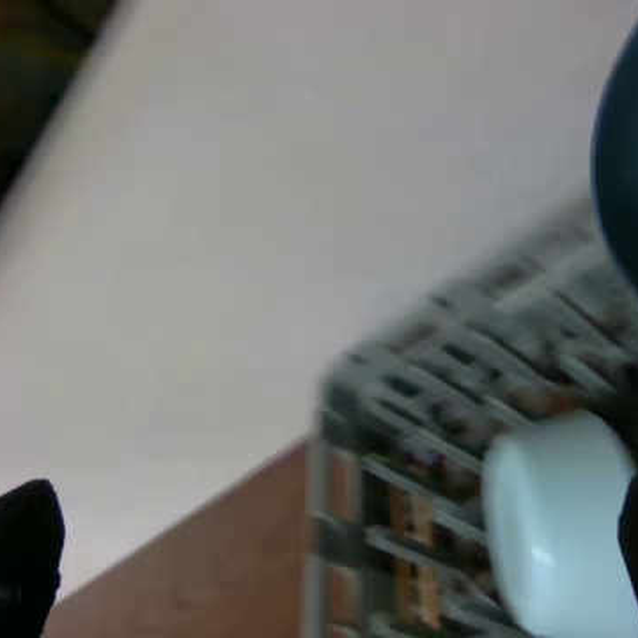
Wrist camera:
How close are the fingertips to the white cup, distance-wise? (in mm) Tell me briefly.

It measures 207 millimetres.

